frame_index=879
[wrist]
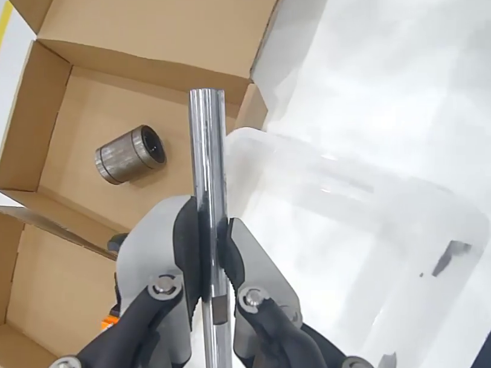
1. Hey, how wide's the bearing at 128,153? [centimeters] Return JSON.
{"value_cm": 5.2}
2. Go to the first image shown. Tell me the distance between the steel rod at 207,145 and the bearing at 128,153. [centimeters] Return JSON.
{"value_cm": 23.3}
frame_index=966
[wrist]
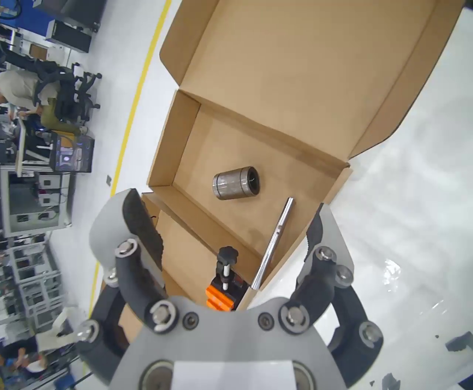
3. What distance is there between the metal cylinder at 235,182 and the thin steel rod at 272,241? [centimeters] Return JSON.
{"value_cm": 11.0}
